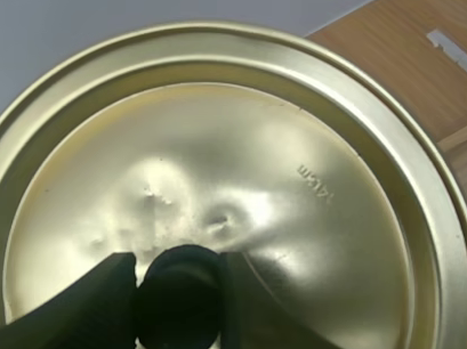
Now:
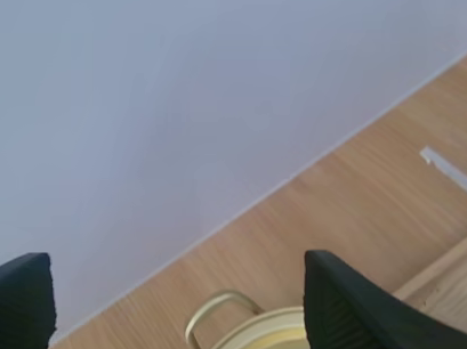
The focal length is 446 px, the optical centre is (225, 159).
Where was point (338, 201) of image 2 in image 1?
hidden
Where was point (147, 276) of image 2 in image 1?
hidden
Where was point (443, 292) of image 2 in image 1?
hidden
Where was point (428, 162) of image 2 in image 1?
[436, 46]
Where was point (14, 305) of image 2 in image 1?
on the gripper
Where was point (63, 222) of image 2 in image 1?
out of view
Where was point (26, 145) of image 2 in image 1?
out of view
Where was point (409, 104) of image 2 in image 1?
out of view
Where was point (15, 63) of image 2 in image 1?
out of view
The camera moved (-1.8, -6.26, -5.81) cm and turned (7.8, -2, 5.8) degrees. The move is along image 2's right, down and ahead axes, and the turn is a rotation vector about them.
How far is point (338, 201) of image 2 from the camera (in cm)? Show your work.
Match in image 1: hidden, so can't triangulate
Depth by eye ≈ 41.8 cm
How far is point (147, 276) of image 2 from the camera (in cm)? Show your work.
Match in image 1: hidden, so can't triangulate
Depth by eye ≈ 42.7 cm
